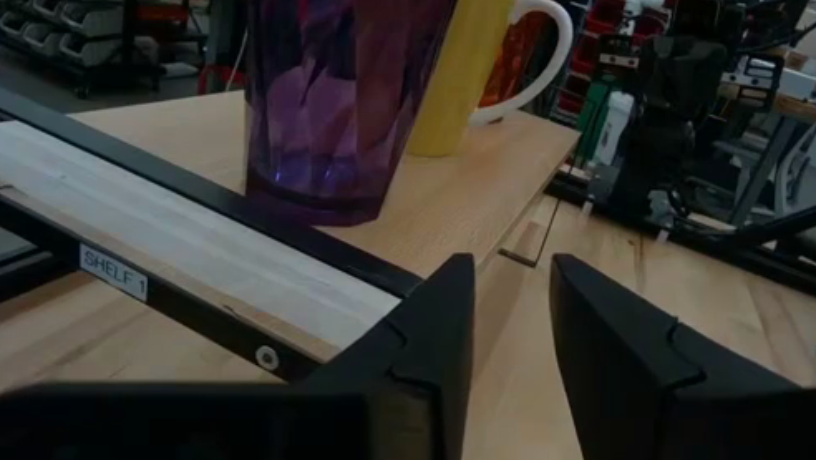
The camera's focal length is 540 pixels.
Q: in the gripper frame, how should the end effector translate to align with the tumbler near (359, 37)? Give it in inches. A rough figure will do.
2 in left, 2 in up
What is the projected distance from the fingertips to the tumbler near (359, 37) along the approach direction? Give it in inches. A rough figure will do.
Approximately 4 in
